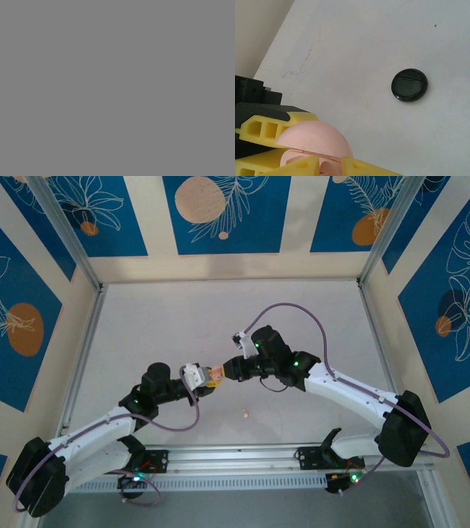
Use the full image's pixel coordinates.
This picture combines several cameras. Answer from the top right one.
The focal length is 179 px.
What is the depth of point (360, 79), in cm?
32.6
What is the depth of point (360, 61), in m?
0.33
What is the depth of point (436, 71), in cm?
24.8
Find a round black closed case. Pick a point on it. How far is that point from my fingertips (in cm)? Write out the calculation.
Where the fingertips would meet: at (331, 164), depth ≈ 9.4 cm
Round black closed case: at (409, 86), depth ≈ 24.9 cm
Ahead = object depth - fingertip depth = 24.9 - 9.4 = 15.5 cm
Right of the fingertips ≈ 11.3 cm
Down from the fingertips ≈ -5.4 cm
Total distance = √(ahead² + right² + down²) = √(15.5² + 11.3² + (-5.4)²) = 19.9 cm
